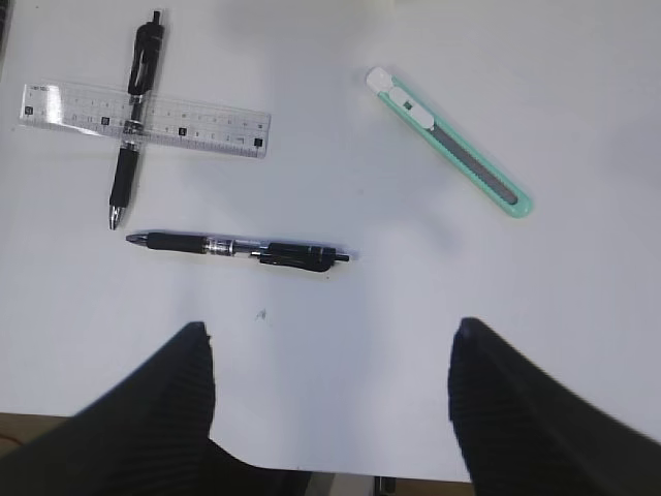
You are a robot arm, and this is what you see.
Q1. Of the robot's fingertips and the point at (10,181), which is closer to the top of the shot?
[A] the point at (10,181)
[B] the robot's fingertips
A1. A

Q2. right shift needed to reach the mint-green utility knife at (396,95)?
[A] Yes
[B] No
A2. A

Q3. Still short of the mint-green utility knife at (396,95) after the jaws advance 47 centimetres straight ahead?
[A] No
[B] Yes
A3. A

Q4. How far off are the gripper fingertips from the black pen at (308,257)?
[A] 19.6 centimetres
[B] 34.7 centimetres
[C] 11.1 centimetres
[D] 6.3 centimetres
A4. A

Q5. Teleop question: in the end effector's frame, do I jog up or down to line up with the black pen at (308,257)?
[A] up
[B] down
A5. B

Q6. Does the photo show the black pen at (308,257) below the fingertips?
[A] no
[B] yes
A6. A

